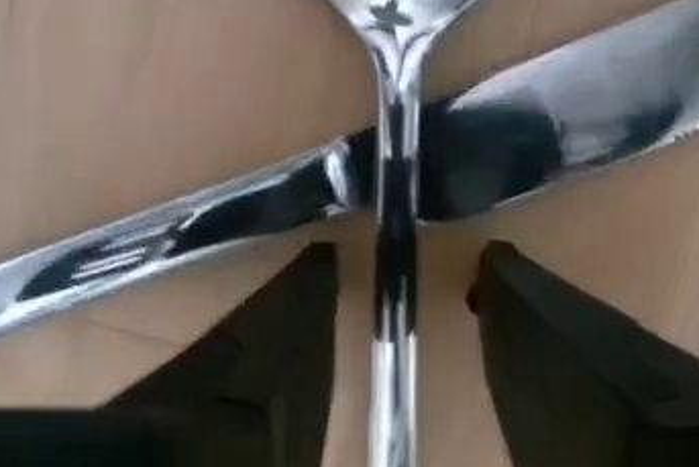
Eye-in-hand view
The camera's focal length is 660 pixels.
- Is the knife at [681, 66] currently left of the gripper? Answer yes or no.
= No.
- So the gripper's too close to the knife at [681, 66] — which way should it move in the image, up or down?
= down
